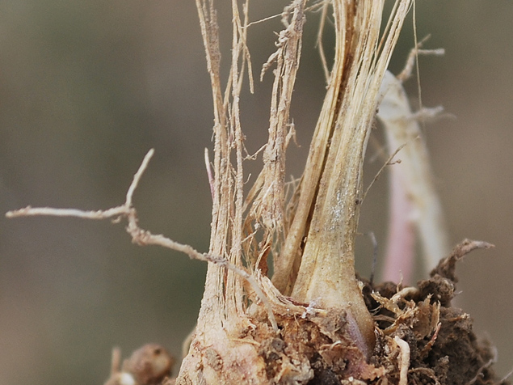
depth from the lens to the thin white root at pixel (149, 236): 6 inches
